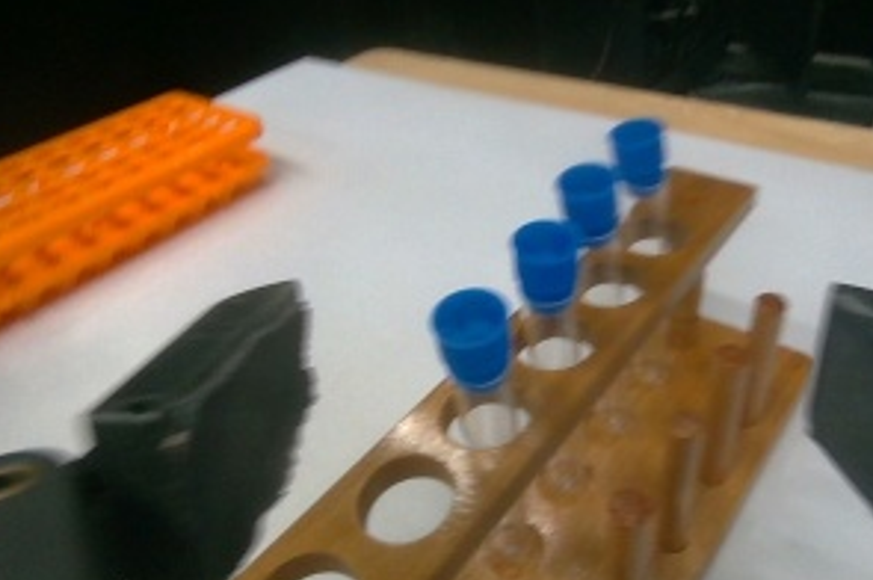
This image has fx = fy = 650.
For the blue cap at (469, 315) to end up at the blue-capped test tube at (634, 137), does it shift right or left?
right

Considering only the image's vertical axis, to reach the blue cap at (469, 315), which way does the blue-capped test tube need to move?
down

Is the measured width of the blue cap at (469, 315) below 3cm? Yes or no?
yes

